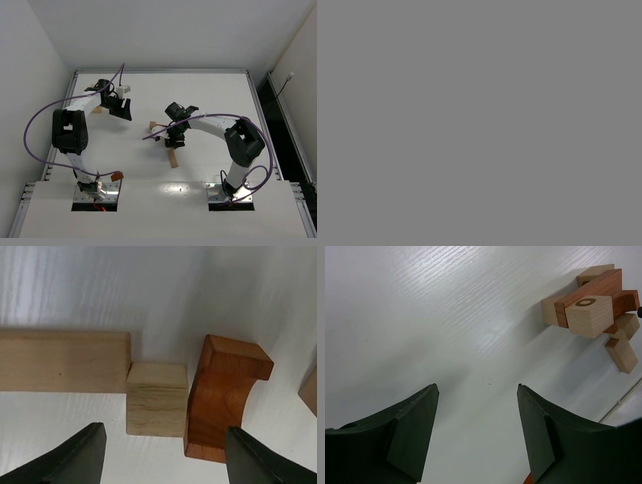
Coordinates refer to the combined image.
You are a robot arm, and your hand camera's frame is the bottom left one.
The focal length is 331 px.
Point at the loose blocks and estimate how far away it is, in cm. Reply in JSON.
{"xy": [157, 398], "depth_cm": 15.9}
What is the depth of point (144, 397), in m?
0.16
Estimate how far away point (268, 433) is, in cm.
20.0
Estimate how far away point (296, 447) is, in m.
0.20
